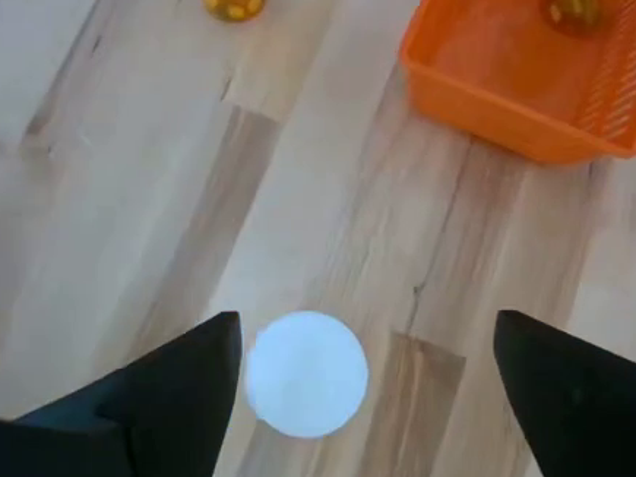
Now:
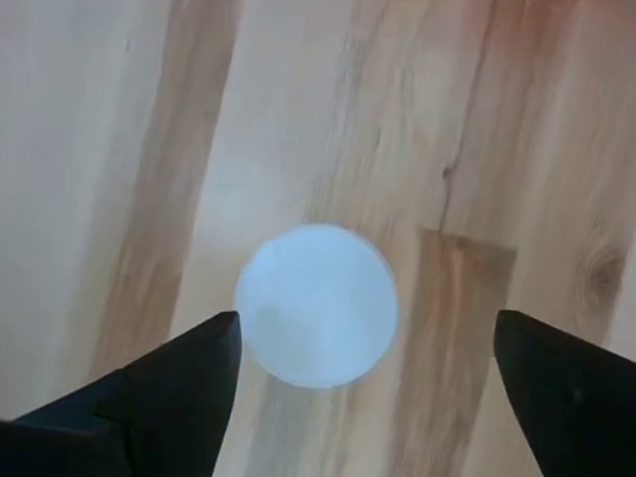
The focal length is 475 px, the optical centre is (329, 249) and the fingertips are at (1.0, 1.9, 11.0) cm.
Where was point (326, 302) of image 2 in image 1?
[313, 369]
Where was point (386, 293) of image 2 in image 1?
[359, 369]
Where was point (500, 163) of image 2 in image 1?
[458, 287]
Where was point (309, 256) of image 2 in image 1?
[306, 333]
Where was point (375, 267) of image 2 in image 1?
[353, 347]
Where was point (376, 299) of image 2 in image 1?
[350, 371]
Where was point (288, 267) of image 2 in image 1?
[290, 339]
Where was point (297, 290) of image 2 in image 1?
[293, 357]
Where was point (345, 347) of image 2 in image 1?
[323, 405]
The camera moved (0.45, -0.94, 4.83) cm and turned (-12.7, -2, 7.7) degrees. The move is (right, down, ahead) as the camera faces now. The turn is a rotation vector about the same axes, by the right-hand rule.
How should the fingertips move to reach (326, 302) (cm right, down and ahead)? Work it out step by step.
In image 1: (313, 369)
Lens distortion: small
Corrected for the turn = (313, 369) rotated by (12.7, 2, -7.7) degrees = (339, 261)
Disparity in y = 261 - 302 = -41 px
Pixels from centre = 261 - 249 = 12 px
Depth = (focal length * move down - pixels from centre * move ahead) / disparity = (475 * (-0.94) - 12 * 4.83) / (-41) = (-446.5 - 57.96) / (-41) = -504.46 / (-41) = 12.3 cm
Right of the camera = (x - centre x) * depth / focal length = (326 - 329) * 12.3 / 475 = -0.1 cm
Down from the camera = (y - centre y) * depth / focal length = (302 - 249) * 12.3 / 475 = 1.4 cm
Offset = (right, down, depth) - fingertips = (-0.1, 1.4, 12.3) - (1.0, 1.9, 11.0) = (-1.1, -0.5, 1.3) cm
Between the fingers? maybe
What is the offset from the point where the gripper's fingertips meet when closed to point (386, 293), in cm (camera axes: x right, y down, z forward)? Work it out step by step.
In image 1: (359, 369)
Lens distortion: small
Corrected for the turn = (359, 369) rotated by (12.7, 2, -7.7) degrees = (383, 256)
Disparity in y = 256 - 293 = -37 px
Pixels from centre = 256 - 249 = 7 px
Depth = (focal length * move down - pixels from centre * move ahead) / disparity = (475 * (-0.94) - 7 * 4.83) / (-37) = (-446.5 - 33.81) / (-37) = -480.31 / (-37) = 13.0 cm
Right of the camera = (x - centre x) * depth / focal length = (386 - 329) * 13.0 / 475 = 1.6 cm
Down from the camera = (y - centre y) * depth / focal length = (293 - 249) * 13.0 / 475 = 1.2 cm
Offset = (right, down, depth) - fingertips = (1.6, 1.2, 13.0) - (1.0, 1.9, 11.0) = (0.6, -0.7, 2.0) cm
Between the fingers? no
